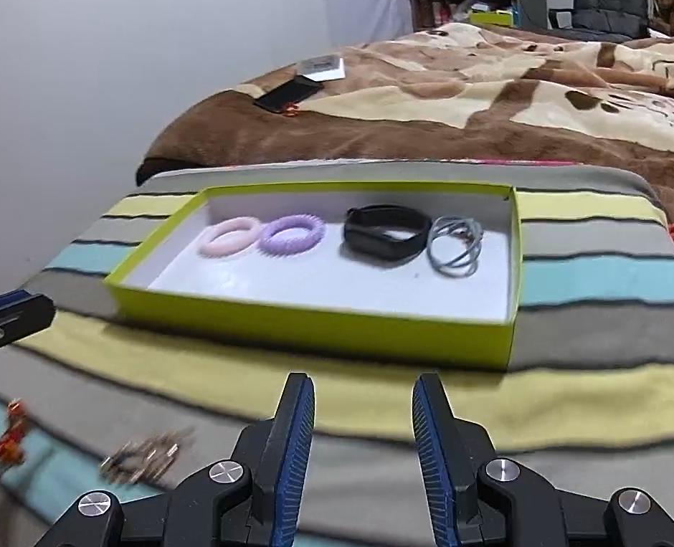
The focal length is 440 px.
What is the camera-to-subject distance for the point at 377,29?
2.176m

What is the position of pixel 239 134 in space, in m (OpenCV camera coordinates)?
(-0.189, -0.267, 0.808)

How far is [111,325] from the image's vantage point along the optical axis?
305 millimetres

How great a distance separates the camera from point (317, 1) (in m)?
1.839

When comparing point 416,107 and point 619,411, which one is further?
point 416,107

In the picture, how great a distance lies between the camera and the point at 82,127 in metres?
1.318

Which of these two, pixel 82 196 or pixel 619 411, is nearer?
pixel 619 411

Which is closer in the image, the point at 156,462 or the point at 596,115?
the point at 156,462

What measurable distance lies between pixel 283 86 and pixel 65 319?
2.609 feet

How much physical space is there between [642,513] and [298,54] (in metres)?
2.126

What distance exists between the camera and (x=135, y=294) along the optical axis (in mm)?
282

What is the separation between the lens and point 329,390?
0.226 meters

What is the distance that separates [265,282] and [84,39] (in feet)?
4.806

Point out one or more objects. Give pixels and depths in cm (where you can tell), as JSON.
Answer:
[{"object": "purple coil band", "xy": [293, 234]}, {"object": "black wristband", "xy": [386, 234], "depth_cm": 30.4}, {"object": "red trinket", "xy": [12, 431], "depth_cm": 22.2}, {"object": "pink coil band", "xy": [229, 237]}, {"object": "shallow lime-green box", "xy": [306, 330], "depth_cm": 24.3}]

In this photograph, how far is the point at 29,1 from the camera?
99.0cm

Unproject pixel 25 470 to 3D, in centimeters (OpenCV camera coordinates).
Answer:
(-19.5, 12.0, 20.2)

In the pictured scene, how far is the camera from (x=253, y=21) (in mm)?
1648

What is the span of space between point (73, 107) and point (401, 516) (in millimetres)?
1605
